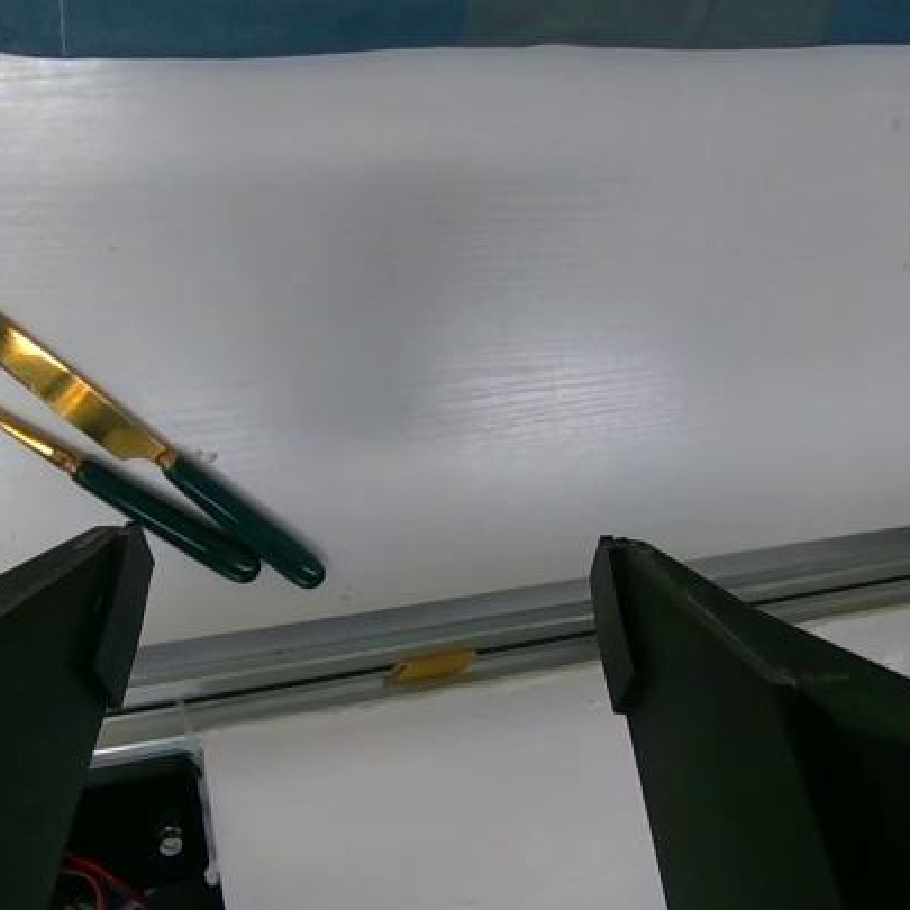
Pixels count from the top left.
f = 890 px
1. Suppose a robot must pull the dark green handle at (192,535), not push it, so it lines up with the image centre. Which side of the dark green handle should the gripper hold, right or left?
Right
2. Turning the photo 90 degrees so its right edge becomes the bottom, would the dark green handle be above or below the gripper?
Above
